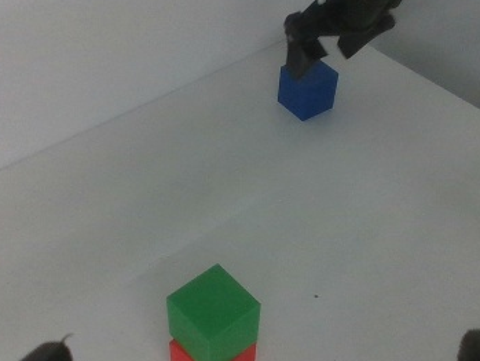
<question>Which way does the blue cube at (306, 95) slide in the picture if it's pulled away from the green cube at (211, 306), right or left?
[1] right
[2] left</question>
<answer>[1]</answer>
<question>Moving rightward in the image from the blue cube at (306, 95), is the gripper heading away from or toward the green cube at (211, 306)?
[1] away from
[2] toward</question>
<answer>[1]</answer>
